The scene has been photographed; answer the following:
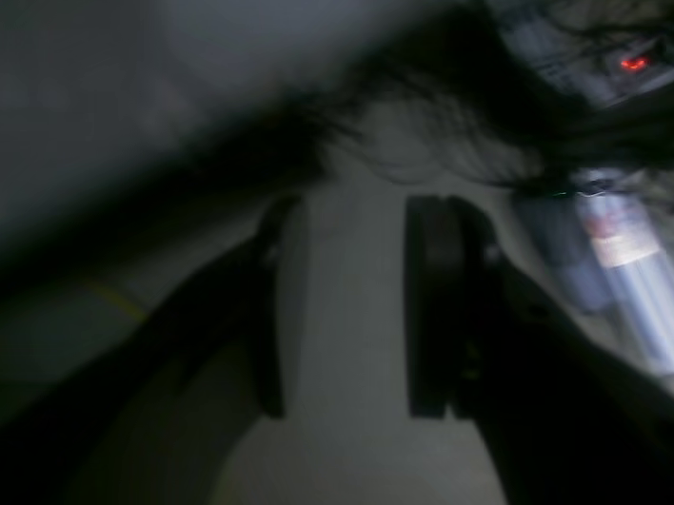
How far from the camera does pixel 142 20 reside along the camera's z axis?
15.1 cm

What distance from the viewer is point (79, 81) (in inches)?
6.21

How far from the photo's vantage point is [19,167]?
6.59 inches

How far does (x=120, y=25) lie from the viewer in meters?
0.152
